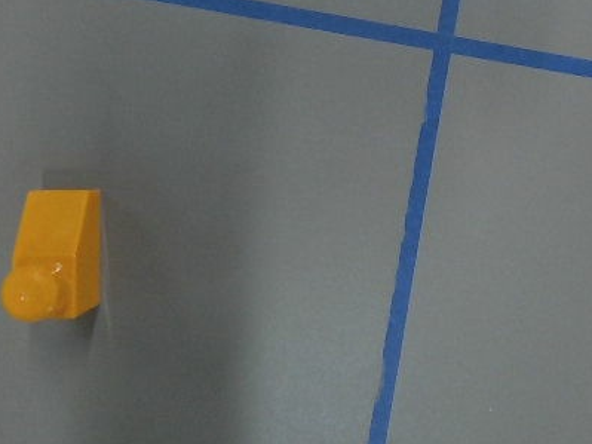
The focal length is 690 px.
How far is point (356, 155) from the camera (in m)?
0.386
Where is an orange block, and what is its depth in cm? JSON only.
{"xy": [52, 281], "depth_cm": 32.7}
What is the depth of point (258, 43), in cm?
38.2
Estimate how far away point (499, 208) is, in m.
0.391
